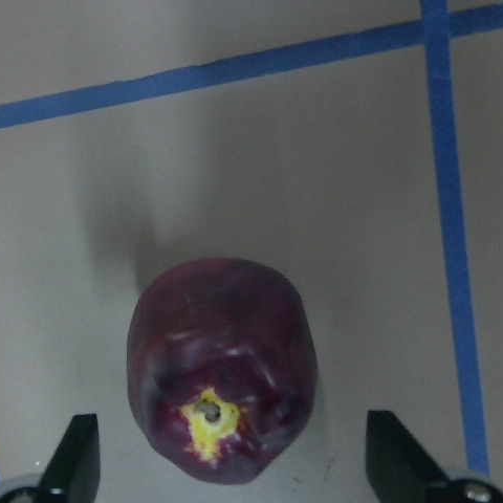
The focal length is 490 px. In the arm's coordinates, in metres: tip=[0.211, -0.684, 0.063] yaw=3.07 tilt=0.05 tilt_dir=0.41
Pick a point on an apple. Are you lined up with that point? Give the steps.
Apple: at (223, 367)
Going straight down, the gripper lands at: (230, 427)
Offset right in the image ≈ -0.002 m
Offset up in the image ≈ 0.024 m
Image right, in the arm's axes = (cos(yaw), sin(yaw)) = (cos(3.07), sin(3.07)) = (-0.997, 0.072)
Image up, in the arm's axes = (-sin(yaw), cos(yaw)) = (-0.072, -0.997)
Move = offset right × image right + offset up × image up = -0.002 × (-0.997, 0.072) + 0.024 × (-0.072, -0.997) = (0.000, -0.024) m
Target = tip + move = (0.211, -0.684) + (0.000, -0.024) = (0.211, -0.708) m
Distance to move = √(0.000² + (-0.024)²) = 0.024 m
Lined up (within 0.02 m)? 0.024 ≥ 0.02, so no
